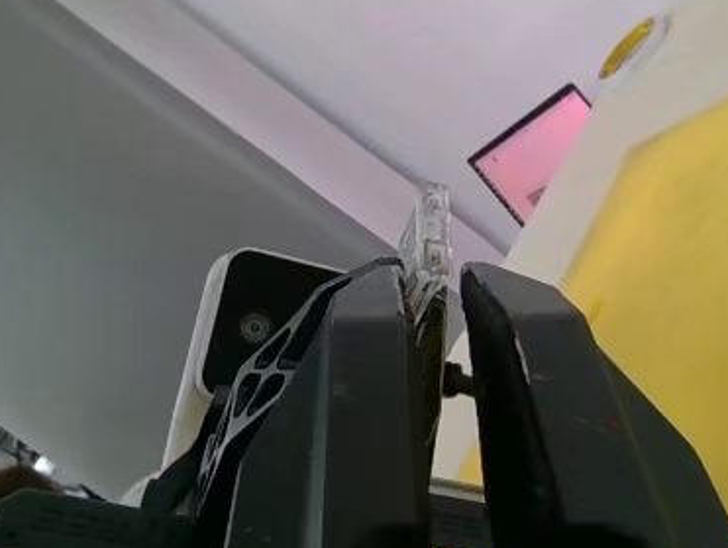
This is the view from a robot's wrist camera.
depth of the spot at pixel 503,382: 0.07 metres
proximity winner the spot at pixel 263,301 vs the spot at pixel 544,325: The spot at pixel 544,325
distant one of the spot at pixel 420,205, the spot at pixel 672,63: The spot at pixel 672,63
the spot at pixel 562,391 depth (from camera): 0.07 metres
